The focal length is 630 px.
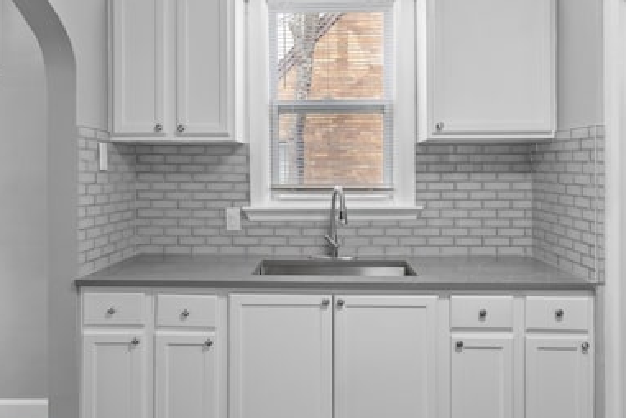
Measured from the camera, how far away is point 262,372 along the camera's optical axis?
9.11ft

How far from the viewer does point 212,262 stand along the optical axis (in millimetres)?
3351

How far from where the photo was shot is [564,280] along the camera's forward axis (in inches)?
107

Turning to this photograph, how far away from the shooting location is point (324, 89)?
348 centimetres

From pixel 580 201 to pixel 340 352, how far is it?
49.7 inches

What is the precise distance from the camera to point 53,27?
2.65 m

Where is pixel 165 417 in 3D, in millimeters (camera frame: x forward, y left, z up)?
(2802, 649, -909)

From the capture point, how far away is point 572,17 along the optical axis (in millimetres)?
2844

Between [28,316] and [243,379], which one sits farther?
[28,316]

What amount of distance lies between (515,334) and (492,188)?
989 millimetres

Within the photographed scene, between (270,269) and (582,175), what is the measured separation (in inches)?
64.0

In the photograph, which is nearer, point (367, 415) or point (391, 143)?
point (367, 415)

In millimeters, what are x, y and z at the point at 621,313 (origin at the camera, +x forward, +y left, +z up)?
(2515, -1237, -416)

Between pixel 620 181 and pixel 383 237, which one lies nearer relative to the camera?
pixel 620 181

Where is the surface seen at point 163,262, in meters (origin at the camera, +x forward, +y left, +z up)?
(3.29, 0.78, -0.28)

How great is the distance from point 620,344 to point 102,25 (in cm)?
275

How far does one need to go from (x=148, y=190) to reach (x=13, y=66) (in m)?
0.99

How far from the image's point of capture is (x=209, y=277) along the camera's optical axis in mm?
2807

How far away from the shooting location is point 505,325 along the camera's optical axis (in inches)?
107

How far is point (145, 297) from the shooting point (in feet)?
9.16

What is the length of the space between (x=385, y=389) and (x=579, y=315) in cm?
89
